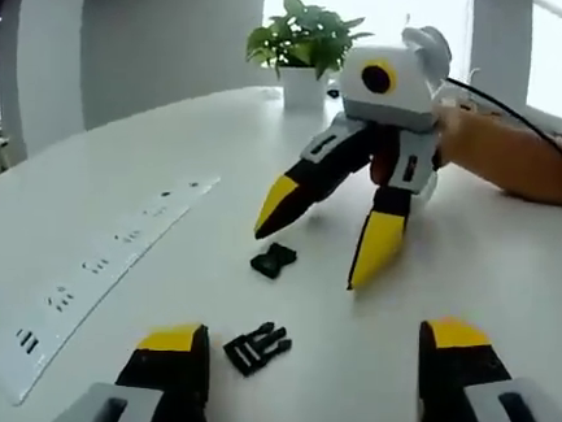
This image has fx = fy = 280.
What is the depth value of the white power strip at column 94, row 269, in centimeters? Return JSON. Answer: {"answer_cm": 17.2}
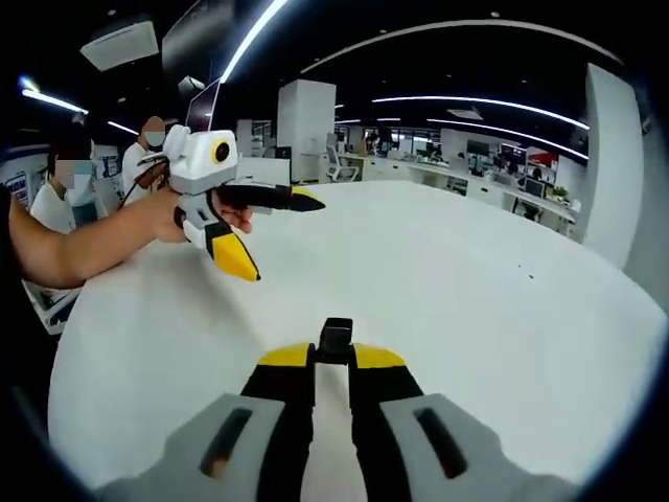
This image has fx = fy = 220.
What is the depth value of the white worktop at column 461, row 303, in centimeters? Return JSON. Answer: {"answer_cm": 19.9}
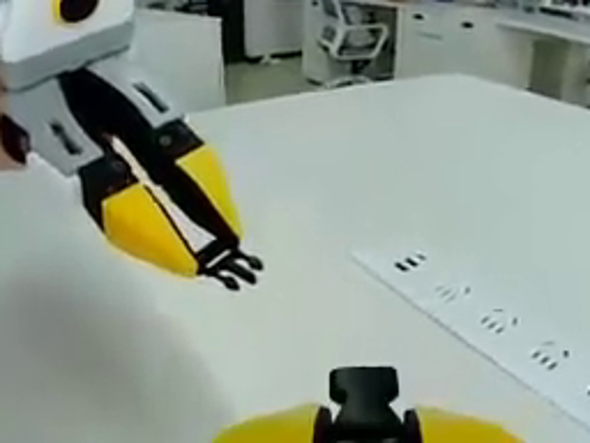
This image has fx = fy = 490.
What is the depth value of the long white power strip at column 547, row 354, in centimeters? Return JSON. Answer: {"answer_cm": 25.1}
